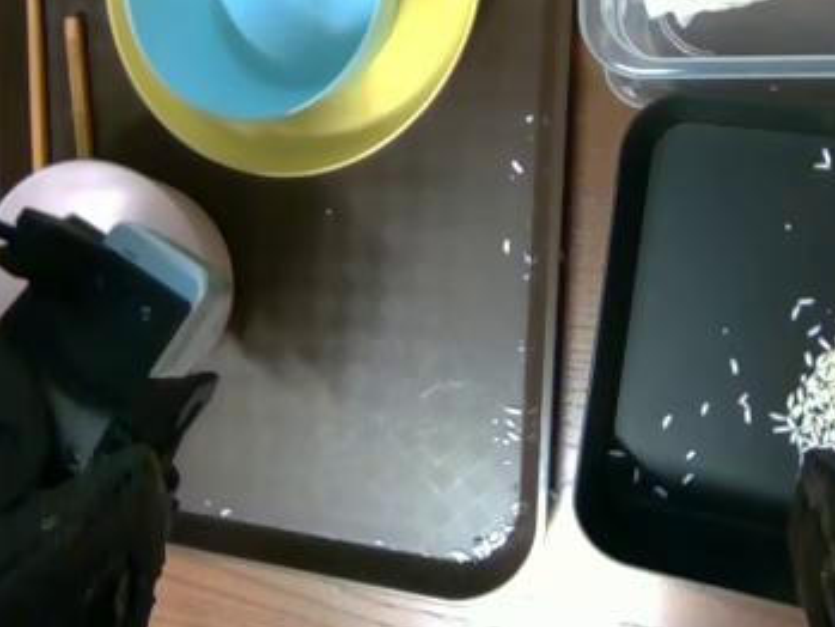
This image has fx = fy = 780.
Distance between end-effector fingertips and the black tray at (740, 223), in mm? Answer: 254 mm
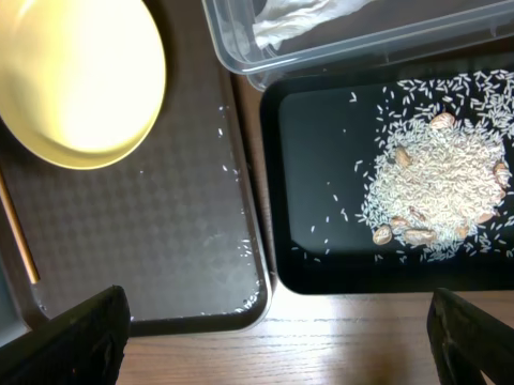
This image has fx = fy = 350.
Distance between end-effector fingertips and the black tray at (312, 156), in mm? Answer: 239 mm
